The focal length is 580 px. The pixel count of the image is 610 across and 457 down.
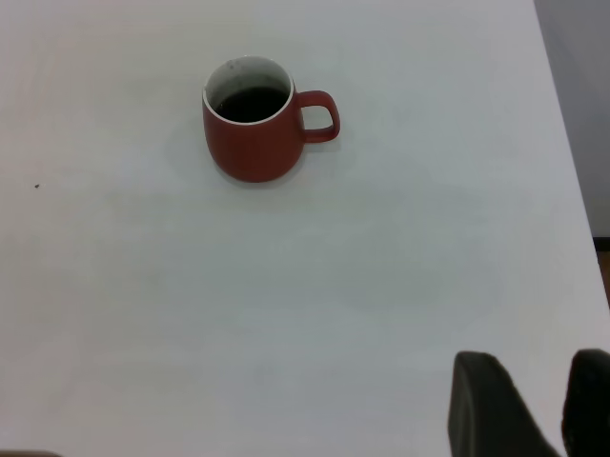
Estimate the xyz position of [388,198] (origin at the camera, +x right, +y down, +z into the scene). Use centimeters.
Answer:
(8.4, -3.3, 55.3)

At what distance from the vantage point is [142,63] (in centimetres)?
64.9

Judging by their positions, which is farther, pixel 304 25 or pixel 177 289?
pixel 304 25

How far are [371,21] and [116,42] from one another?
0.957ft

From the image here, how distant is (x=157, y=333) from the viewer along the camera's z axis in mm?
494

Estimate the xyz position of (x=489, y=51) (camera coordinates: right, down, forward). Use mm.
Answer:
(208, -200, 642)

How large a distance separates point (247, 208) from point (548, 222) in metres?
0.279

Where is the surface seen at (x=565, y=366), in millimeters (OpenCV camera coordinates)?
(214, 107, 470)

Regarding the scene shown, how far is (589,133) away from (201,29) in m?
0.633

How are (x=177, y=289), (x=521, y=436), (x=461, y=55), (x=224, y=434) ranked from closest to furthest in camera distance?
(x=521, y=436) < (x=224, y=434) < (x=177, y=289) < (x=461, y=55)

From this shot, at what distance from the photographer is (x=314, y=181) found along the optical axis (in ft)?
1.854

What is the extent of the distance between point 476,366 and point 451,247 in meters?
0.423

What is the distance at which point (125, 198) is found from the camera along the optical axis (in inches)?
22.12

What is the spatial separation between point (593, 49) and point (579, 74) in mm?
44

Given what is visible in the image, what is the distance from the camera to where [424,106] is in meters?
0.608

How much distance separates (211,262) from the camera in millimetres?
526

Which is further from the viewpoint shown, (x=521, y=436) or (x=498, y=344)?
(x=498, y=344)

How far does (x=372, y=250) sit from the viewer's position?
1.726ft

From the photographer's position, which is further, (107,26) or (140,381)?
(107,26)

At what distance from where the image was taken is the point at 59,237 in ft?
1.782

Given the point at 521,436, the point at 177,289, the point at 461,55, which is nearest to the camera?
the point at 521,436

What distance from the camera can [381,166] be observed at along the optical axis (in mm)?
572

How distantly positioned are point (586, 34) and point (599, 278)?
1.374 feet
